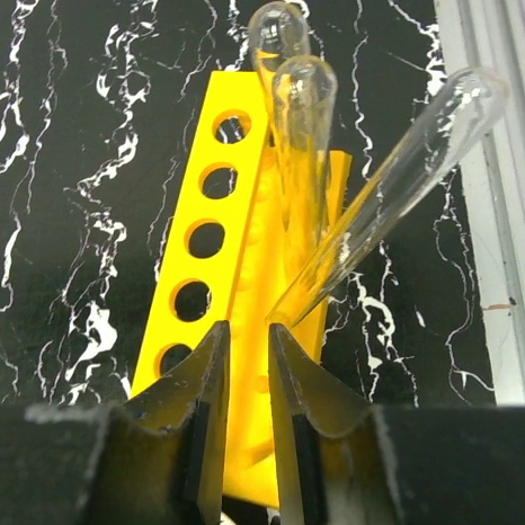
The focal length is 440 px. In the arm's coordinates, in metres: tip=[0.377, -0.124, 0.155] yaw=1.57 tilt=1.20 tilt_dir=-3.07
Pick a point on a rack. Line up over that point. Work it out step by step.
Rack: at (239, 241)
Where the gripper would land: (295, 374)
Gap right in the picture ≈ -0.015 m
Gap up in the picture ≈ 0.055 m
Picture right, in the arm's axes = (cos(yaw), sin(yaw)) = (cos(1.57), sin(1.57)) = (0.001, 1.000)
Picture up, in the arm's axes = (-sin(yaw), cos(yaw)) = (-1.000, 0.001)
Move = gap right × picture right + gap up × picture up = -0.015 × (0.001, 1.000) + 0.055 × (-1.000, 0.001) = (-0.055, -0.015) m
New position = tip + move = (0.377, -0.124) + (-0.055, -0.015) = (0.322, -0.139) m
Distance to move = √((-0.055)² + (-0.015)²) = 0.057 m
Lined up already (within 0.02 m)? 0.057 ≥ 0.02, so no
